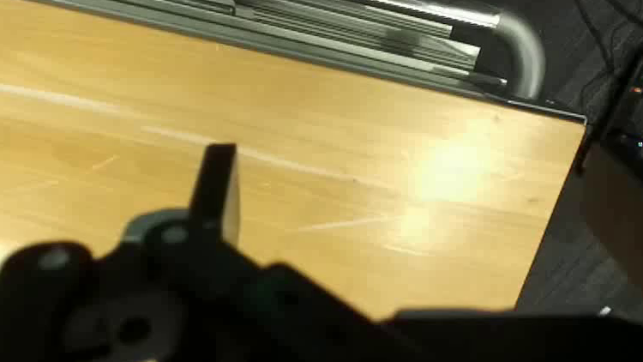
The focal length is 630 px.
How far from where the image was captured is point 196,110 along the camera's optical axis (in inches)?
15.69

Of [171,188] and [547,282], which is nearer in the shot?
[171,188]

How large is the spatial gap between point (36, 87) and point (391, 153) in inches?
9.07

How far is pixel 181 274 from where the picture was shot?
0.339 feet

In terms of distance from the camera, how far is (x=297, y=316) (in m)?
0.089

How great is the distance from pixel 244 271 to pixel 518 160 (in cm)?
36.7

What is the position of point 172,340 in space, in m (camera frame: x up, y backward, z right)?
(-0.027, -0.109, -0.025)

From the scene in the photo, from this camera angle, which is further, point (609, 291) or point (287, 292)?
point (609, 291)

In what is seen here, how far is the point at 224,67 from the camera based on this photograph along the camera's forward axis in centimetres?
39.0

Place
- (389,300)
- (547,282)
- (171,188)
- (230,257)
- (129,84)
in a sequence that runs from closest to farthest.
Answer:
(230,257), (129,84), (171,188), (389,300), (547,282)

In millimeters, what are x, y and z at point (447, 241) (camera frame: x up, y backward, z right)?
(-43, -457, 91)

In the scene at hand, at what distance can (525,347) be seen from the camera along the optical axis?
0.094 m

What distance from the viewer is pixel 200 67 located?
1.273 ft

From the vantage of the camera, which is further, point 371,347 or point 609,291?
point 609,291

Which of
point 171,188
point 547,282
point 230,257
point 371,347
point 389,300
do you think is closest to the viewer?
point 371,347

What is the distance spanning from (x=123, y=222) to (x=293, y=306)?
0.356 metres

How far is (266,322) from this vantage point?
0.089m

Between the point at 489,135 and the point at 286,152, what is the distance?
139mm

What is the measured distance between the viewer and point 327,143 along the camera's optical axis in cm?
41.7

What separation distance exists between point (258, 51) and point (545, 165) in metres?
0.215

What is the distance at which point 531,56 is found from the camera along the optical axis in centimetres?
41.6

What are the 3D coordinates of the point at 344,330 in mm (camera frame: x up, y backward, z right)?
(-20, -86, 3)

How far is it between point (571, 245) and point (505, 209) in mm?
1160
